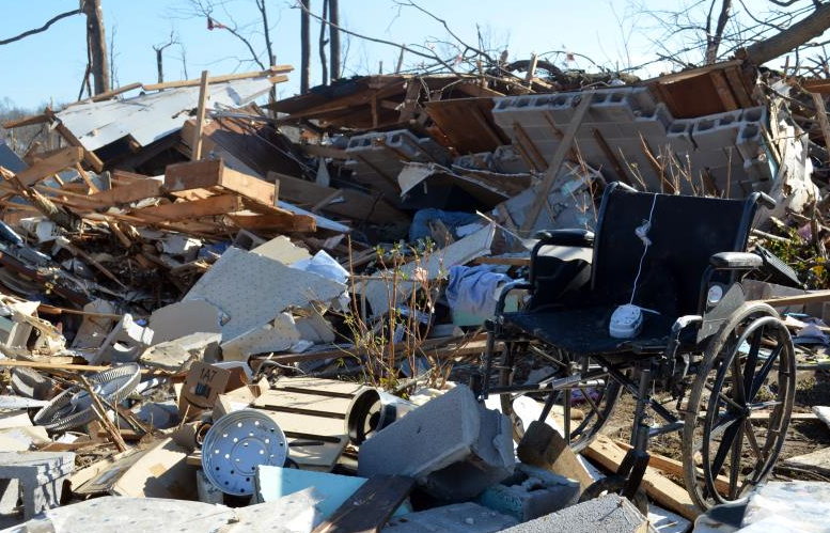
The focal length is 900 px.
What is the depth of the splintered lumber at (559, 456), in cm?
370.1
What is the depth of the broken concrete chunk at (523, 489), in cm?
337.1
